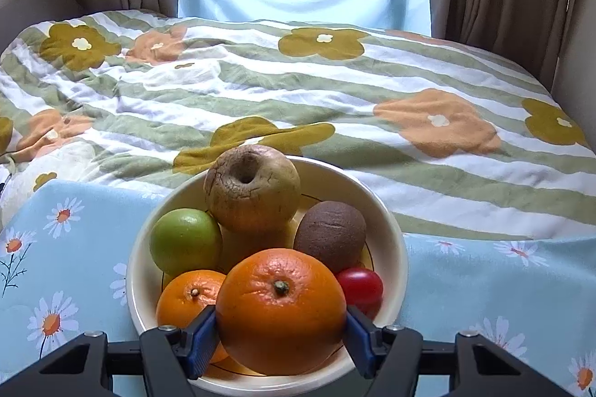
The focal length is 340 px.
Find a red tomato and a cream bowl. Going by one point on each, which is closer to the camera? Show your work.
Red tomato: pixel (361, 286), depth ≈ 21.3 cm
Cream bowl: pixel (388, 234), depth ≈ 23.8 cm
Compare the depths: 21.3 < 23.8
Answer: red tomato
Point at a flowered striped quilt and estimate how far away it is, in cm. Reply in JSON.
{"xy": [319, 87], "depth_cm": 76.2}
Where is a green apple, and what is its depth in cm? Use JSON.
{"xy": [185, 240], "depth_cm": 22.6}
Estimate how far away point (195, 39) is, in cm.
97.1
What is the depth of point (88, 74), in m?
0.905
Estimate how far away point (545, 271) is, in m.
0.237
